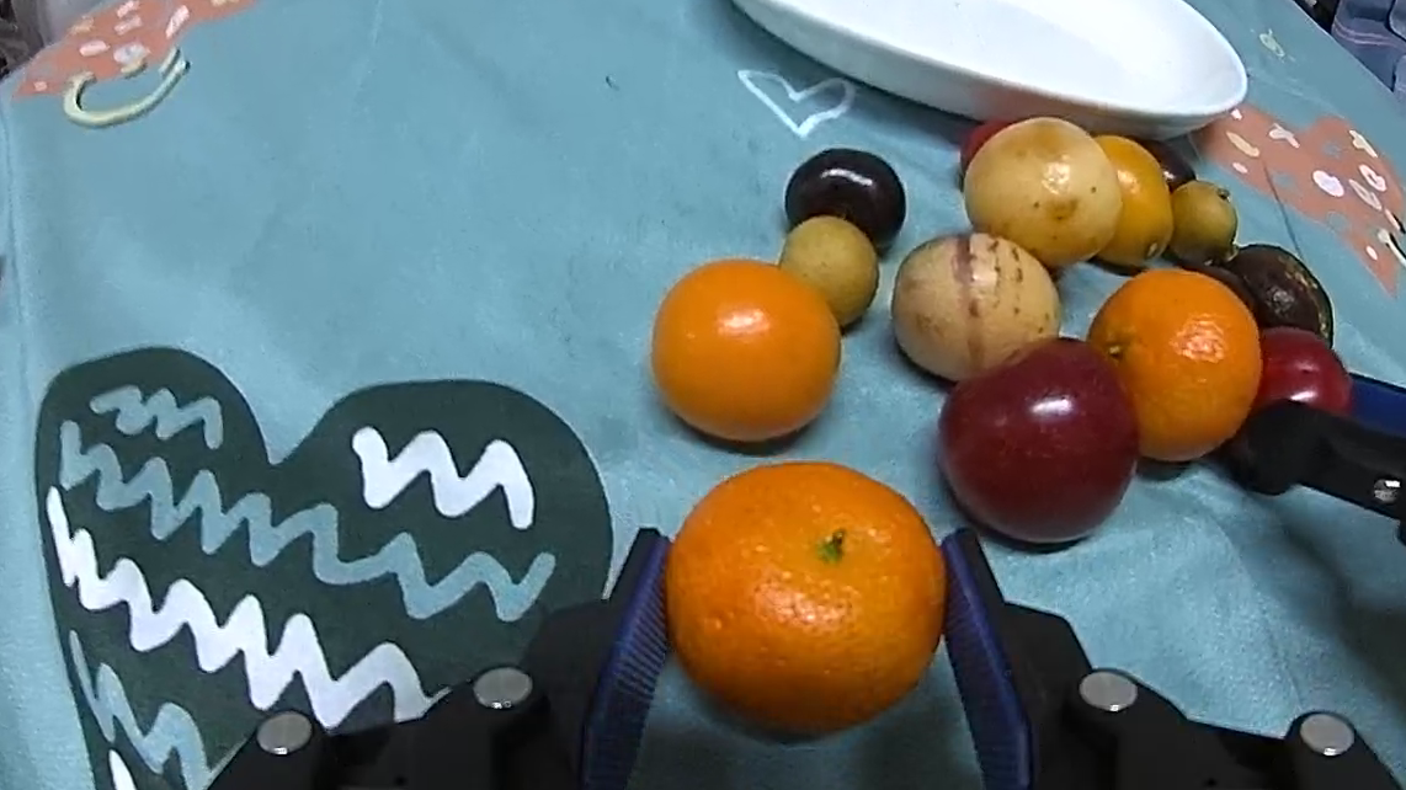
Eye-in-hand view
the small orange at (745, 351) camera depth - 14.2 cm
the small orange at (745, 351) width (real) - 3.8 cm
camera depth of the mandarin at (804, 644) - 9.8 cm
